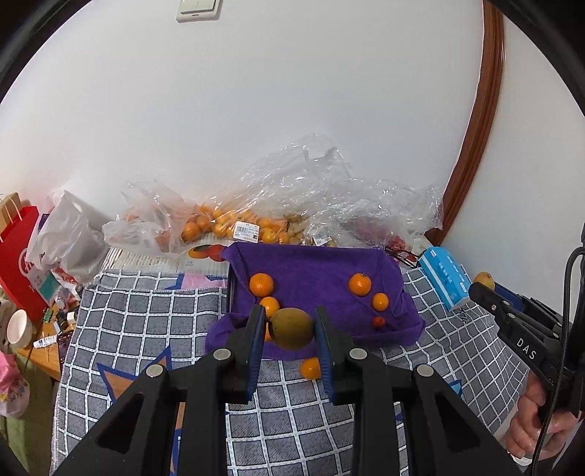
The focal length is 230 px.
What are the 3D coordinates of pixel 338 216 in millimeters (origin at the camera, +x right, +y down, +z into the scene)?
(104, -78, 454)

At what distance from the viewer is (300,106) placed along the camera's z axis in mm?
400

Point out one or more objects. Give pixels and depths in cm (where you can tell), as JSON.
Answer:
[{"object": "cup", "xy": [18, 327]}, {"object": "brownish-green round fruit", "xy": [292, 328], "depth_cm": 11.1}, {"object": "small red fruit", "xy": [378, 322], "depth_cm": 34.7}, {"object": "purple towel-lined tray", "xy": [314, 271], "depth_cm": 43.8}, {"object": "red paper bag", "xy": [18, 256]}]

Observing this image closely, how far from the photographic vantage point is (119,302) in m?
0.295

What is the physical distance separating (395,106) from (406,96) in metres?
0.047

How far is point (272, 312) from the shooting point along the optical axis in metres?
0.330

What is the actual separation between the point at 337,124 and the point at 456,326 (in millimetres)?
515

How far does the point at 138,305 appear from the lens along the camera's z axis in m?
0.308

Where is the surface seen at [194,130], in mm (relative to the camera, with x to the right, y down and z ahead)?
(-198, -260, 392)

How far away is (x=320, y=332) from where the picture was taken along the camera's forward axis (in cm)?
9.9

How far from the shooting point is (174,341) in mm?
281

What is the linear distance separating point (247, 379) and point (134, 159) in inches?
21.06

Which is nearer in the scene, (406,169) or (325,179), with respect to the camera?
(325,179)

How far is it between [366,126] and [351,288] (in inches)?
14.71

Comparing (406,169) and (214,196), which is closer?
(214,196)

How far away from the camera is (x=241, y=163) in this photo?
46.5 cm

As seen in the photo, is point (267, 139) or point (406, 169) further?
point (406, 169)

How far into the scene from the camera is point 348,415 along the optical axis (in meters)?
0.242
